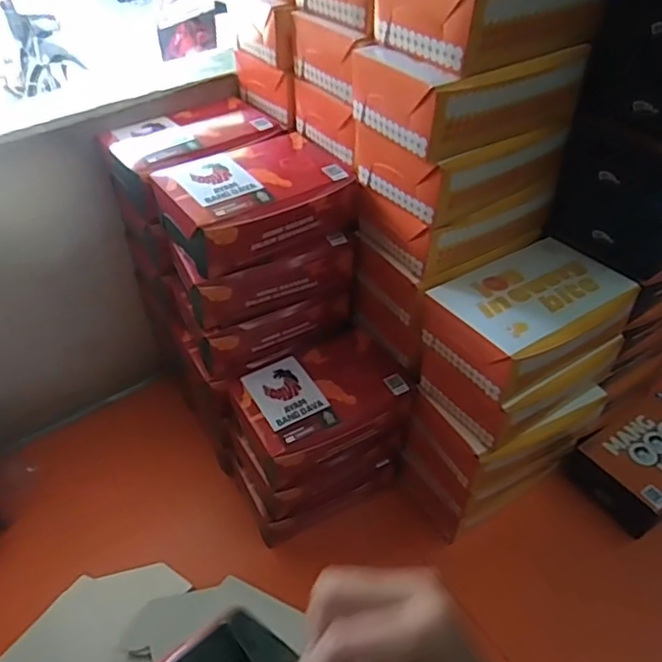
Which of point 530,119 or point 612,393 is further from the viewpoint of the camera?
point 612,393

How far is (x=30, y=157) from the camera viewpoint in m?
0.657

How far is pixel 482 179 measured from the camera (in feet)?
1.710

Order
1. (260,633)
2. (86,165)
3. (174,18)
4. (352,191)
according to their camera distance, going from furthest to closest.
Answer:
(174,18), (86,165), (352,191), (260,633)

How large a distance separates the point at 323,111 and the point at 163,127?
0.188m

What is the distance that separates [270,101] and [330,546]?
520mm

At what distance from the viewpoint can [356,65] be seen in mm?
520

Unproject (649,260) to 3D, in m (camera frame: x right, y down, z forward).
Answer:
(0.304, -0.067, 0.566)

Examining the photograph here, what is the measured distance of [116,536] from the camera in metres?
0.812

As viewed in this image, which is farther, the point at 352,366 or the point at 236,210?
the point at 352,366

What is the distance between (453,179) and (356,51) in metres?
0.141

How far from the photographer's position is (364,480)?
28.40 inches

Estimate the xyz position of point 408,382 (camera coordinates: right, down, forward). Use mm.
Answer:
(85, 56, 651)

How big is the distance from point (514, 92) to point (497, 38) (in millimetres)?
57

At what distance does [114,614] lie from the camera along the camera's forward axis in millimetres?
661

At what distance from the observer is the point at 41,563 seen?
0.754 m

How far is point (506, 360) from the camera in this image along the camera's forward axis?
1.635 ft

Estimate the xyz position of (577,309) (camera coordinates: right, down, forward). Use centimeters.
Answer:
(22.3, -1.9, 53.7)

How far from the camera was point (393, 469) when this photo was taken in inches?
28.75

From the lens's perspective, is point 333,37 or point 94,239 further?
point 94,239

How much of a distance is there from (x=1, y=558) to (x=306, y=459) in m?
0.432

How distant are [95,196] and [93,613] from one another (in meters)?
0.479

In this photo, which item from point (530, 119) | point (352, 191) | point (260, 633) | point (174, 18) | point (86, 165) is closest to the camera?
point (260, 633)
